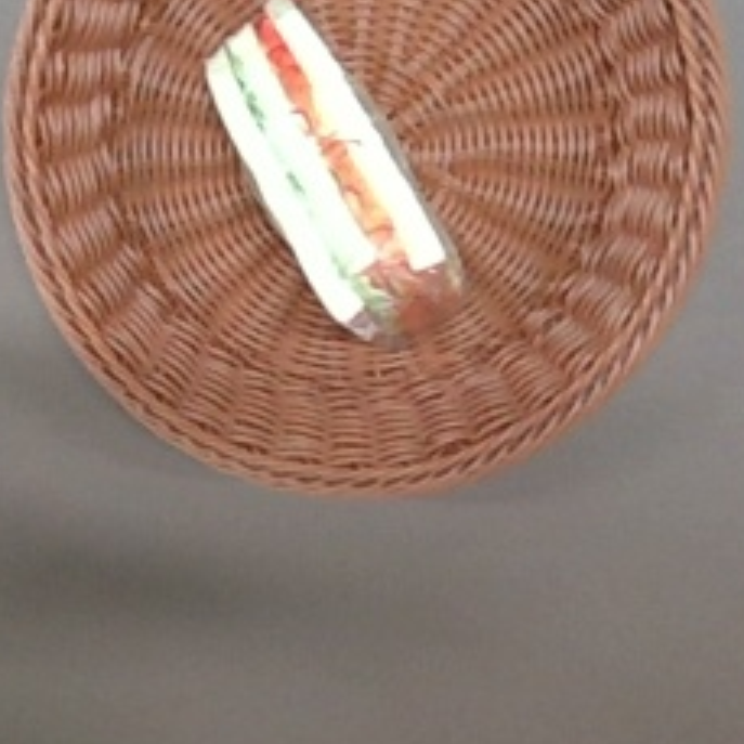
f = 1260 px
Which way should a virtual pan shift the view, right or left, so that the basket near (x=173, y=307) drifts toward the edge?

right

Which vertical rule-of-thirds line is the basket near (x=173, y=307) nearer to: right or left?

left

